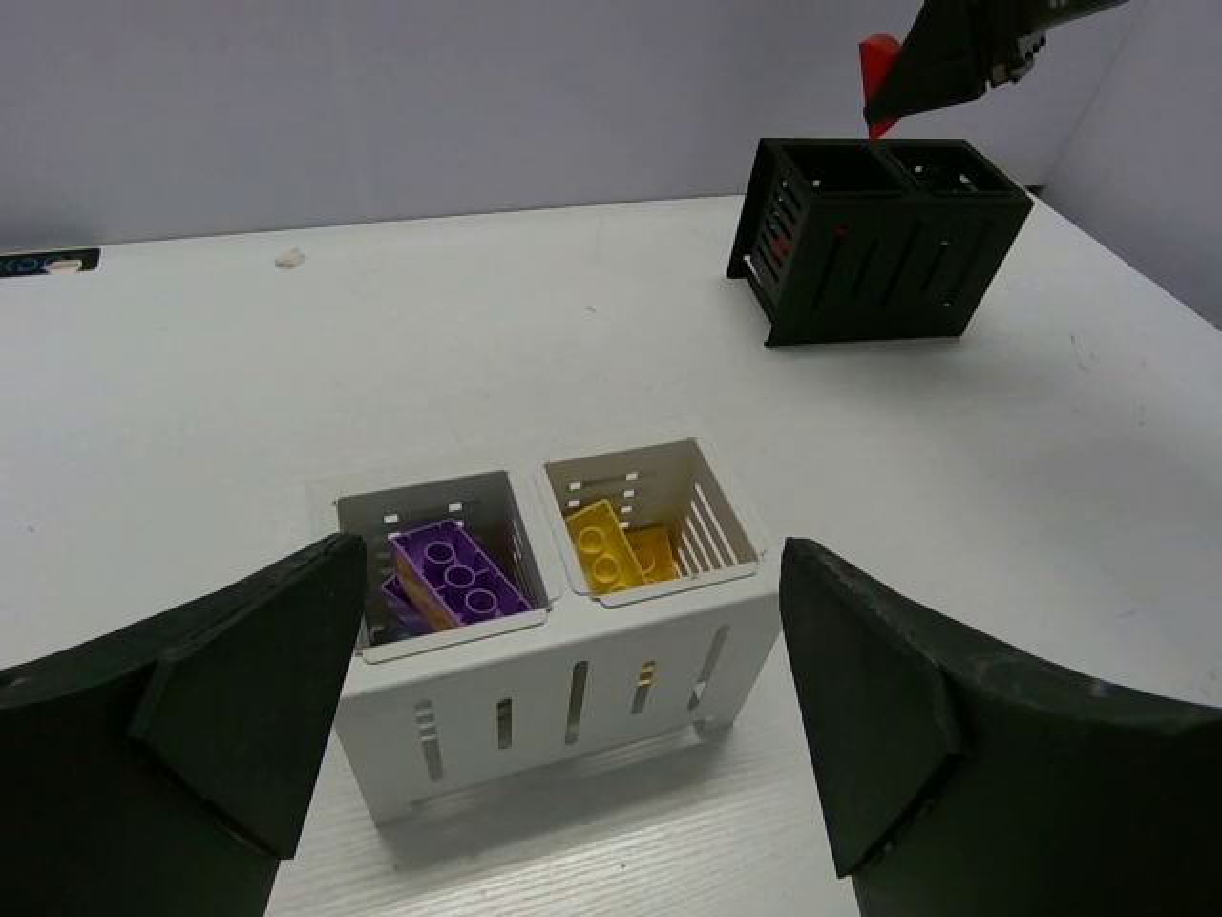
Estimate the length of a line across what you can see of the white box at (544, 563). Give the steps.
Actual size ≈ 14.8 cm
Opposite edges: (526, 448), (575, 756)
Size in the image = √((575 − 526)² + (756 − 448)²) = 312 px
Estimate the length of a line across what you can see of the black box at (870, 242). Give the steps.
Actual size ≈ 21.8 cm
Opposite edges: (736, 240), (1009, 246)
Size in the image = √((1009 − 736)² + (246 − 240)²) = 273 px
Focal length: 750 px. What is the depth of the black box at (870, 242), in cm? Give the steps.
Depth = focal length × actual size / size in the image = 750 × 21.8 / 273 = 59.9 cm
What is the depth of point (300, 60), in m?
0.586
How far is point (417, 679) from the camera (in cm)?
26.5
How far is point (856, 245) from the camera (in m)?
0.564
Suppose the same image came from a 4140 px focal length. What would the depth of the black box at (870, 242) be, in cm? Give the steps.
Depth = focal length × actual size / size in the image = 4140 × 21.8 / 273 = 330.6 cm
